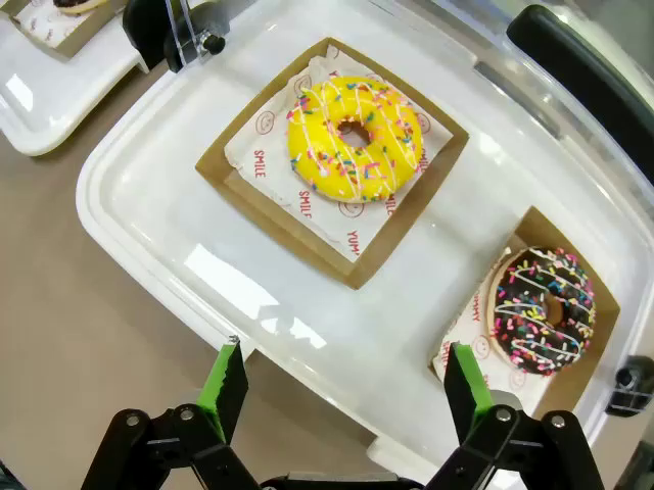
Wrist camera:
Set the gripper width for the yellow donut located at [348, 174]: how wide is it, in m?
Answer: Around 0.088 m, I'd say.
